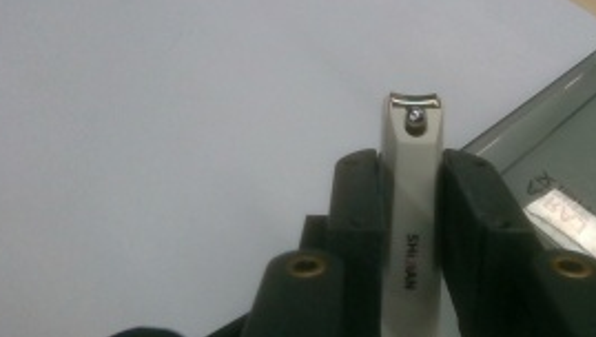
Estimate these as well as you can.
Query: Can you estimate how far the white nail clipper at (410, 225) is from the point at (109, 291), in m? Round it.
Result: 0.14 m or so.
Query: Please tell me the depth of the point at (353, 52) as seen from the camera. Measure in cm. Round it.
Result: The depth is 24 cm.
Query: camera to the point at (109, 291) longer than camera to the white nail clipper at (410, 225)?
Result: Yep.
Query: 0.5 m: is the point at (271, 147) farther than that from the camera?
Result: Nope.
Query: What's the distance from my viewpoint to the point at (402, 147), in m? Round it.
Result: The depth is 0.08 m.
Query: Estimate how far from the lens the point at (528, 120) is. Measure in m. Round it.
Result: About 0.20 m.
